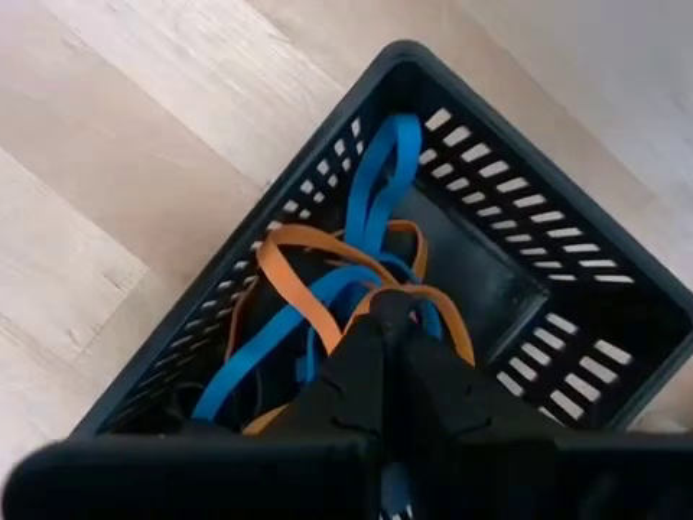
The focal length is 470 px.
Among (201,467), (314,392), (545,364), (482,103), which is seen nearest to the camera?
(201,467)

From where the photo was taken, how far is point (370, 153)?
143mm

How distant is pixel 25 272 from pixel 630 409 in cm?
19.6

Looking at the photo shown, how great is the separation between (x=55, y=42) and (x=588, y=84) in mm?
185

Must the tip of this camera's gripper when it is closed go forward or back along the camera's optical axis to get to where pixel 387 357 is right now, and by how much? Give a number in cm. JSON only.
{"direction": "back", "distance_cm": 2.4}

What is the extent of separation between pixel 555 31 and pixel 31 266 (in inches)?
7.96

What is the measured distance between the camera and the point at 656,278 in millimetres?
120

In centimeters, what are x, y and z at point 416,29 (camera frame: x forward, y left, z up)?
(16.1, -2.4, 8.0)

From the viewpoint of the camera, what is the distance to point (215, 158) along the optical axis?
163mm

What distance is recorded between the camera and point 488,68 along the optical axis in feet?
0.54

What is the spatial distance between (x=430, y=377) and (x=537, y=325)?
0.359 feet

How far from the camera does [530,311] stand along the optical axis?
0.570ft

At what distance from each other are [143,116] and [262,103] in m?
0.04

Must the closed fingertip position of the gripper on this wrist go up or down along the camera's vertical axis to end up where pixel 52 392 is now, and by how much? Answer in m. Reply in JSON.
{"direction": "down", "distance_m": 0.030}

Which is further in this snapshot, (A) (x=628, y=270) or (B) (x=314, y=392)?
(A) (x=628, y=270)

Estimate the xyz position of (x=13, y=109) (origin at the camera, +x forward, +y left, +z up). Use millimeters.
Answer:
(157, 113, 51)

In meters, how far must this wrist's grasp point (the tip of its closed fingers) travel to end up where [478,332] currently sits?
0.08

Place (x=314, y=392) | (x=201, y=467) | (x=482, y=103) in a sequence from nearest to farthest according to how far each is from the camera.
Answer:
(x=201, y=467) < (x=314, y=392) < (x=482, y=103)

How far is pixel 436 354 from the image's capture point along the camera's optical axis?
0.278 feet

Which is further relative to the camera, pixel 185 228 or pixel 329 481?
pixel 185 228

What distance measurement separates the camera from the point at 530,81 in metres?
0.17

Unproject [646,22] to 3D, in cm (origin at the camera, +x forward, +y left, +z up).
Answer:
(16.5, -10.7, 8.4)

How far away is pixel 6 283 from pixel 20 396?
0.136 feet

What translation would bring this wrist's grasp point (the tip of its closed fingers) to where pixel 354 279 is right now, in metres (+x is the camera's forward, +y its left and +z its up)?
(0.029, 0.008, 0.012)

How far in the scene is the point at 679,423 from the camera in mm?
184

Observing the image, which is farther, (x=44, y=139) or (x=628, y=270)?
(x=44, y=139)

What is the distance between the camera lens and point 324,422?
6.0 cm
